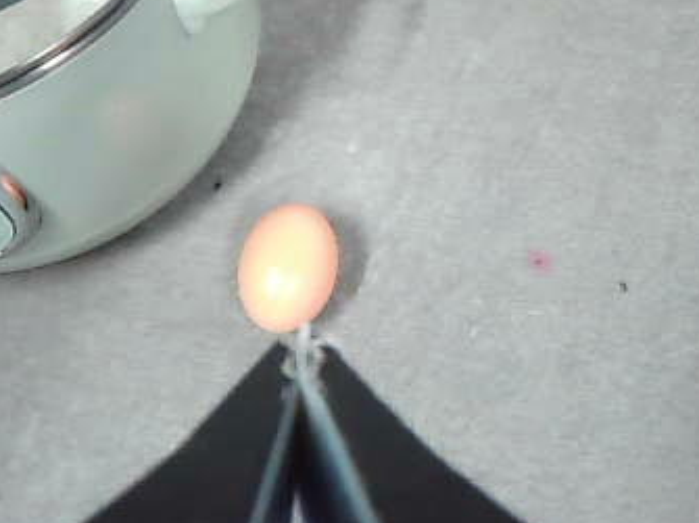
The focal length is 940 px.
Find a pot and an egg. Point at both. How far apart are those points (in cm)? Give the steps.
Pot: at (42, 134), depth ≈ 35.9 cm
Egg: at (288, 267), depth ≈ 39.5 cm
Offset in the image plane ≈ 10.8 cm
Depth offset = 39.5 − 35.9 = 3.6 cm
Total distance = √(offset in the image plane² + depth offset²) = √(10.8² + 3.6²) = 11.4 cm
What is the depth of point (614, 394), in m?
0.383
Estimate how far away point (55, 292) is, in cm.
44.6
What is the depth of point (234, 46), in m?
0.427
